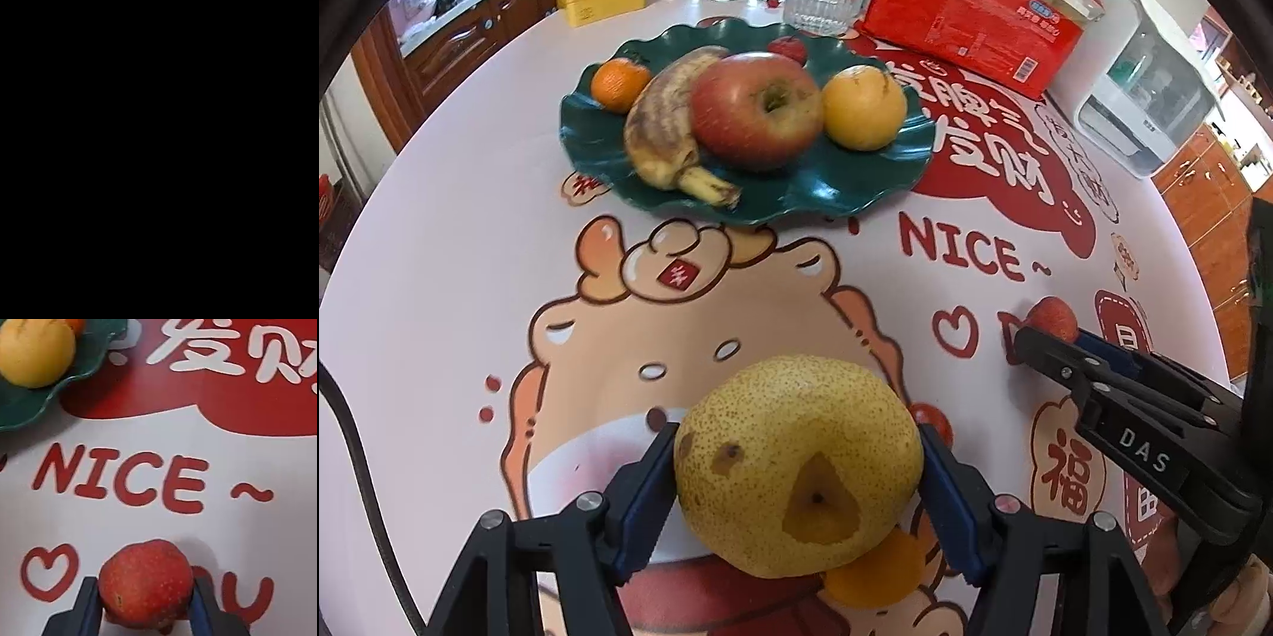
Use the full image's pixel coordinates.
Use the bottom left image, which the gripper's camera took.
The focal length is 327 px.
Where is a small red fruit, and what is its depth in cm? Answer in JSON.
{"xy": [145, 590], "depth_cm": 10.5}
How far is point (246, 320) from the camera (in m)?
0.226
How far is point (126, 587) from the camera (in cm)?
10.6
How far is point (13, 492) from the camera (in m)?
0.172
